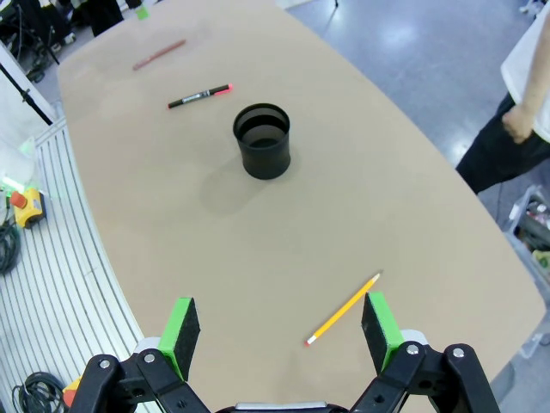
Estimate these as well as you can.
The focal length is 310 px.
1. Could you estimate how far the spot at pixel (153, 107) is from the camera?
58.8 centimetres.
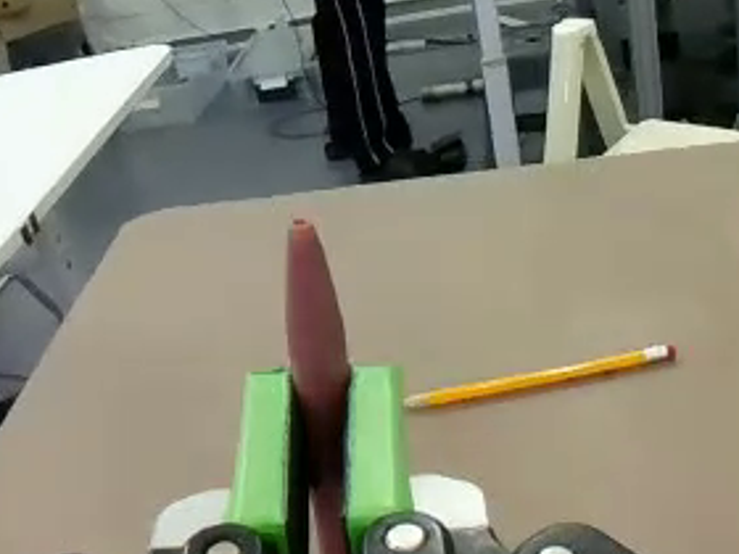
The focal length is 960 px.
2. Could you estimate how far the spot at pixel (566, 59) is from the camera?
118.0 centimetres.
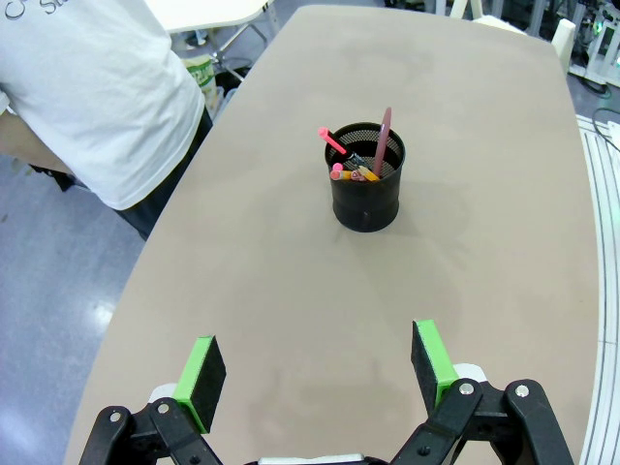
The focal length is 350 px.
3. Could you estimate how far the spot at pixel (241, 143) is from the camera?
51.7 centimetres.
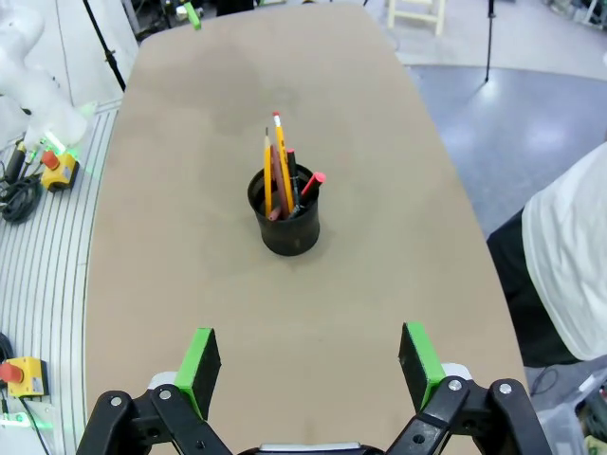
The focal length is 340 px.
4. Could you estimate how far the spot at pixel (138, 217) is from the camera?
50.5 centimetres.
